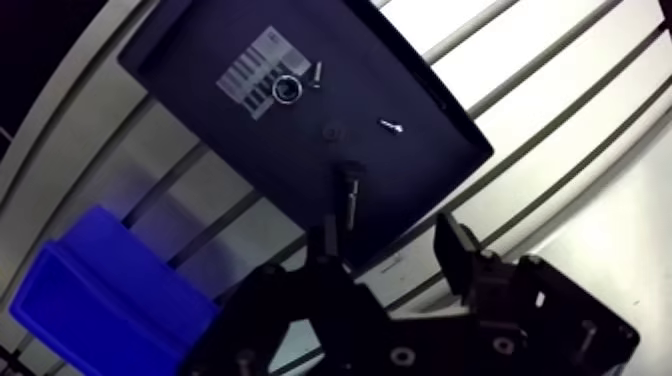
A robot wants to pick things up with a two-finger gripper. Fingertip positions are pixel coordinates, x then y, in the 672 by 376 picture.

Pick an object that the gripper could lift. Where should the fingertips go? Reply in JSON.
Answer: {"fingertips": [[268, 126], [308, 48]]}

